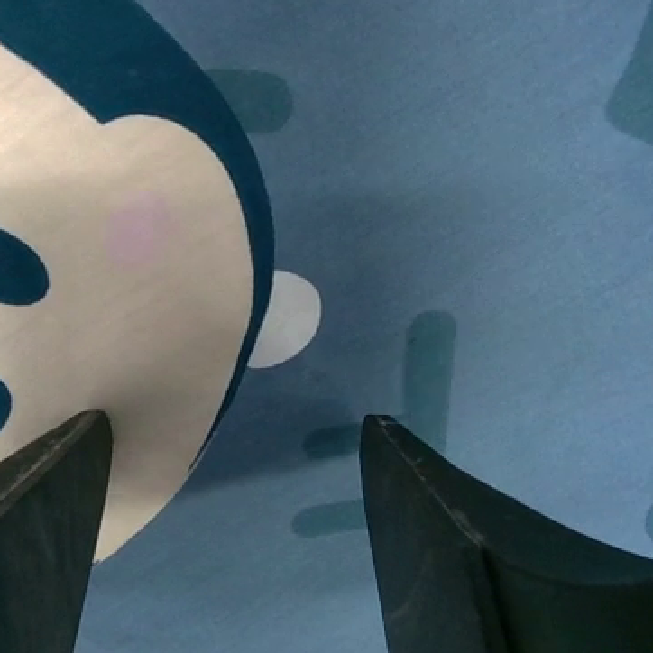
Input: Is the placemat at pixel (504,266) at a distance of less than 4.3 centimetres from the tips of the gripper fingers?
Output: no
